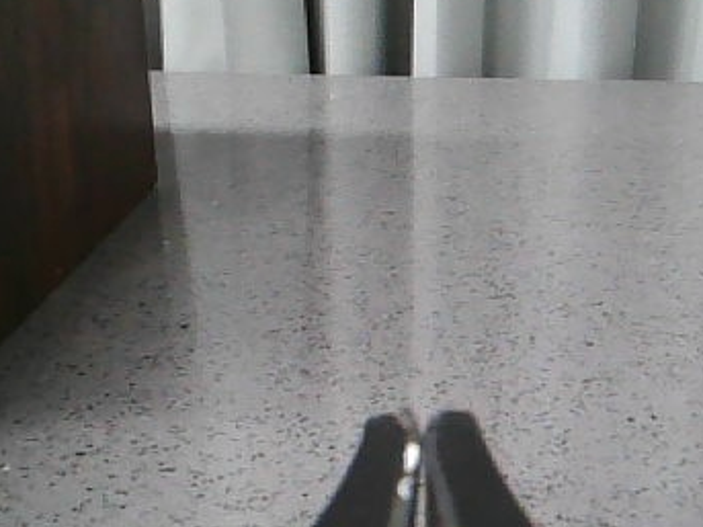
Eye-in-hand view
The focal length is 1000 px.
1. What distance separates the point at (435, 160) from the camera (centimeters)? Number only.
55.5
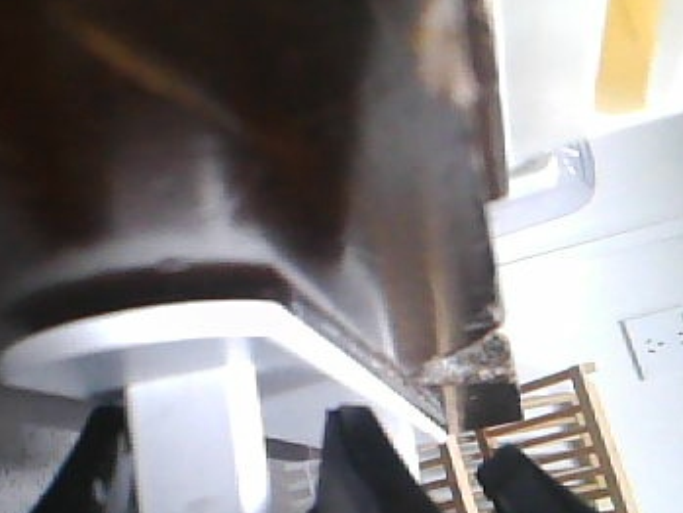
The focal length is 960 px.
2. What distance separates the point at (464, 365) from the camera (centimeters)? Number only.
20.2
